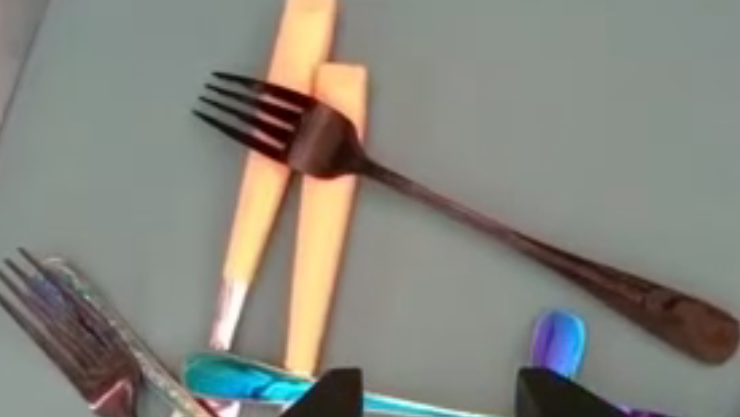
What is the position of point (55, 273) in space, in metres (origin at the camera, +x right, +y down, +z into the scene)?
(-0.116, 0.024, 0.318)

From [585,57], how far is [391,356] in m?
0.126

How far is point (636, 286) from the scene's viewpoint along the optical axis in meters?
0.290

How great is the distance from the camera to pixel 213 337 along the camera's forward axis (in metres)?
0.303

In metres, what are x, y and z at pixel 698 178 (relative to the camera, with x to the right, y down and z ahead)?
(0.111, -0.010, 0.299)

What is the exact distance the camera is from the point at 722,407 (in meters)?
0.280

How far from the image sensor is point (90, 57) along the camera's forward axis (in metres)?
0.337

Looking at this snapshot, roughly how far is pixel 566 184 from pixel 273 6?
12.8 centimetres

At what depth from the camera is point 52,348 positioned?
0.310 meters

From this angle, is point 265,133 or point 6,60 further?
point 6,60

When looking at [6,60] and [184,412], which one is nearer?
[184,412]

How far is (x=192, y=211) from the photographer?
0.317 meters

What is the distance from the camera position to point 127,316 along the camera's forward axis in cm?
31.1

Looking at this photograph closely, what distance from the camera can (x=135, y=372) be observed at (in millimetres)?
304

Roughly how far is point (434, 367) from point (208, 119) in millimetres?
121

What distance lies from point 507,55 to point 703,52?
6.8 centimetres

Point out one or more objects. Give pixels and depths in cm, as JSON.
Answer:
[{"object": "dark fork", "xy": [585, 275], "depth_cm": 29.2}]

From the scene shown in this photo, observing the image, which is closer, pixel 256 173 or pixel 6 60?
pixel 256 173
